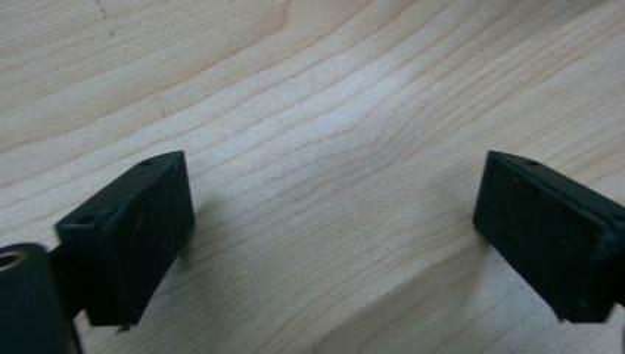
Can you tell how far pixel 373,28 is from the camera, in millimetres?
129 millimetres
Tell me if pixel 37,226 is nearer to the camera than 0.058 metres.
no
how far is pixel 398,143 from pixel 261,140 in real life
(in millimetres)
47 millimetres
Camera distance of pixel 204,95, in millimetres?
117 millimetres
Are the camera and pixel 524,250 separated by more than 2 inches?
yes
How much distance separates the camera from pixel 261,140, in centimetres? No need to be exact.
11 centimetres
